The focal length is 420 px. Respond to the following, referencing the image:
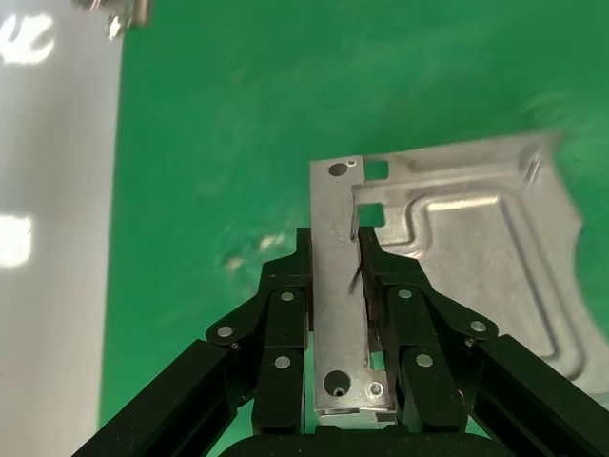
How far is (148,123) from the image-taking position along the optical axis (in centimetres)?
29.1

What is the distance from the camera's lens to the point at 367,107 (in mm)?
248

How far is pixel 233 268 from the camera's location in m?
0.245

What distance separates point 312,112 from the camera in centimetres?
25.7

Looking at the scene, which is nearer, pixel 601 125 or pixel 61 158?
pixel 601 125

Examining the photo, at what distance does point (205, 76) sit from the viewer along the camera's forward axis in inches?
11.26

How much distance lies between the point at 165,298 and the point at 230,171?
8.8 cm

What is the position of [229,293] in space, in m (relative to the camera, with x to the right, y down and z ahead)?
(-0.043, 0.038, 0.241)

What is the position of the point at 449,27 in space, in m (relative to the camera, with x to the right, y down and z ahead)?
(0.086, -0.120, 0.246)

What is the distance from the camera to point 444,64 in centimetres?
24.2

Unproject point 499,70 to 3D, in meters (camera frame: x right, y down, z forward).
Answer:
(0.110, -0.089, 0.232)

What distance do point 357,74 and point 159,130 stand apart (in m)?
0.139

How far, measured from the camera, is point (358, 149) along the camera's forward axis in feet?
0.798

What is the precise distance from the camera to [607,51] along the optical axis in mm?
219

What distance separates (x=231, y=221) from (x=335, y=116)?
0.294 ft

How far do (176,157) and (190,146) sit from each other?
0.012m

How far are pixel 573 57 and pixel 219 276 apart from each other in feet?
0.762

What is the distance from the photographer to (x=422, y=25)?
25.1 cm

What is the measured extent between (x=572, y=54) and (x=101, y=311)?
12.44 inches
